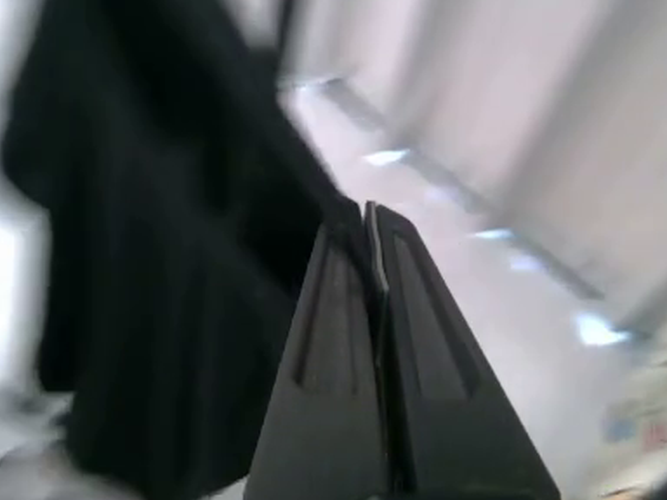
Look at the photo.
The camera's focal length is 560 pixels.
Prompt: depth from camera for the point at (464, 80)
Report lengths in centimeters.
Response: Its depth is about 151.3 centimeters.

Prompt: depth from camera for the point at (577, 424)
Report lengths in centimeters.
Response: Its depth is about 123.6 centimeters.

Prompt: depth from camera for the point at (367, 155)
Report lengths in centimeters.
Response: Its depth is about 166.6 centimeters.

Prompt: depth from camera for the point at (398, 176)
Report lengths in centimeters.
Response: Its depth is about 163.6 centimeters.

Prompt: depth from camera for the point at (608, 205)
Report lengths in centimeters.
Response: Its depth is about 140.5 centimeters.

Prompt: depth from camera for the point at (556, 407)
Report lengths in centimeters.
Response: Its depth is about 125.2 centimeters.

